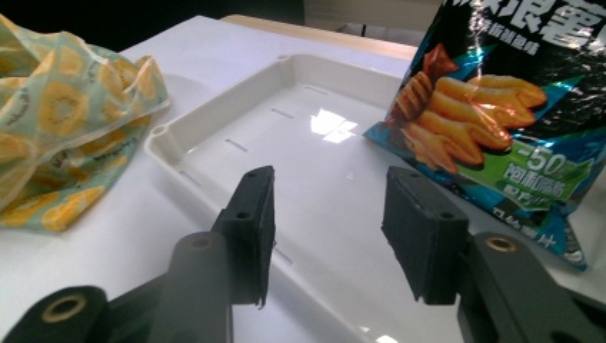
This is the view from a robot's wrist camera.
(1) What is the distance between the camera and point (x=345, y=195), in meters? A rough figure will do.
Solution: Approximately 0.24m.
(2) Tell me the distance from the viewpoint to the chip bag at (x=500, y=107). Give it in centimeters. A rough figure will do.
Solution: Approximately 17cm.
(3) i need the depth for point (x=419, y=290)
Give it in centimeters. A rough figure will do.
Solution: Approximately 8cm.
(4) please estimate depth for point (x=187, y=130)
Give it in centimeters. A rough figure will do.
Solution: Approximately 30cm.
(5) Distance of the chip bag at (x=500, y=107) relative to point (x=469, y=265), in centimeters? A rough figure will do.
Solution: Approximately 14cm.
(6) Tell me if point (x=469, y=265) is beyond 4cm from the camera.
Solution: Yes.
